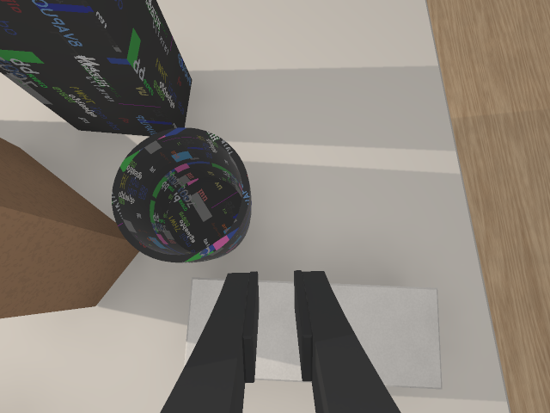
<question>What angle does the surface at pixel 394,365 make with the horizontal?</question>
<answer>0°</answer>
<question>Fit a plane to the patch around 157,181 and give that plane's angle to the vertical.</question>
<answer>5°</answer>
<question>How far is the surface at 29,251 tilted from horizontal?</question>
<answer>90°</answer>
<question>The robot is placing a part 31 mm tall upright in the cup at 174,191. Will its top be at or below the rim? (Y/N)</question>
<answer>Y</answer>
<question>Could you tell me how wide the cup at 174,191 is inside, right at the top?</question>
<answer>52 mm</answer>
